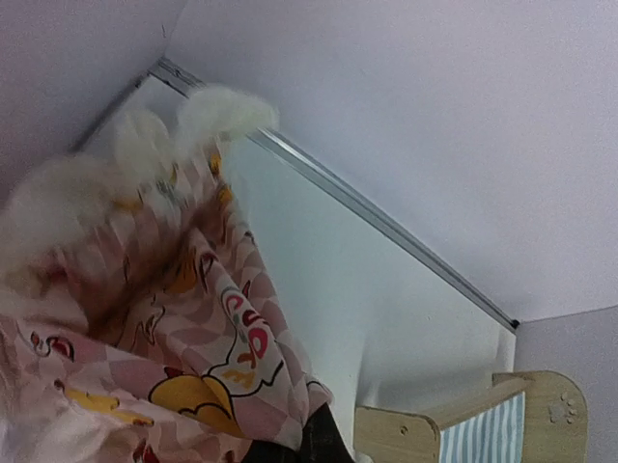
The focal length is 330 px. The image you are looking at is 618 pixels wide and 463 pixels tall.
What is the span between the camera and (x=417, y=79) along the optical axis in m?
0.363

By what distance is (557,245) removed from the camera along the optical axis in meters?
0.519

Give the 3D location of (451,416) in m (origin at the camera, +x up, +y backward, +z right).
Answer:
(-0.284, -0.402, 0.225)

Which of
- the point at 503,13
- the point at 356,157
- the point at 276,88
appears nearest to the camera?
the point at 503,13

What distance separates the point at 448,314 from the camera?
630 millimetres

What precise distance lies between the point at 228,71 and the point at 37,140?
0.299 m

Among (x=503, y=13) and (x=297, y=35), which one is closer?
(x=503, y=13)

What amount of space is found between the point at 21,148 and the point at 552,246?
820 mm

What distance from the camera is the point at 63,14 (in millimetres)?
154

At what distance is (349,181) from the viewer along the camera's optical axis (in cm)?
57.7

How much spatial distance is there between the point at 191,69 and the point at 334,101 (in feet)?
0.759

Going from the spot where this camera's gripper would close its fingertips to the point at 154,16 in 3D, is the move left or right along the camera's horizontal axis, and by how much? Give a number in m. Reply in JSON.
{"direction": "left", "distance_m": 0.172}

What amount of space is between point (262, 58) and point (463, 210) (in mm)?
420

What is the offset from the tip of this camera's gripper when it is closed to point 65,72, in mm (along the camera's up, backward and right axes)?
(186, -120, -203)

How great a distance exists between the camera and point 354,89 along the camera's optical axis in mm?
413

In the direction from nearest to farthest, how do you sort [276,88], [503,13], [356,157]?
1. [503,13]
2. [276,88]
3. [356,157]

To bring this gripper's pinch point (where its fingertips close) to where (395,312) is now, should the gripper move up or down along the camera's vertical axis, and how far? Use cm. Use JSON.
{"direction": "down", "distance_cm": 9.6}

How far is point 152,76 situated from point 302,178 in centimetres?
28.2

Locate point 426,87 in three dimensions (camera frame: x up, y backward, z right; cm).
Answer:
(17.4, -36.8, 15.6)

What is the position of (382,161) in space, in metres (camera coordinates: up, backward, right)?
(0.104, -0.512, 0.131)

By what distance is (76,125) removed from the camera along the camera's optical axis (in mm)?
307

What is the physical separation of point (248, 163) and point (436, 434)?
444 mm

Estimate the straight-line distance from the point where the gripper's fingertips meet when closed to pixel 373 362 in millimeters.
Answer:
443

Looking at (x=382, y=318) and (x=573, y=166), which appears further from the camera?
(x=382, y=318)

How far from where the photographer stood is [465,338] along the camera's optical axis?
64.8cm

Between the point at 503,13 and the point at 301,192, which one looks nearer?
the point at 503,13

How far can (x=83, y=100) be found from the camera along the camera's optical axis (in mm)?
288
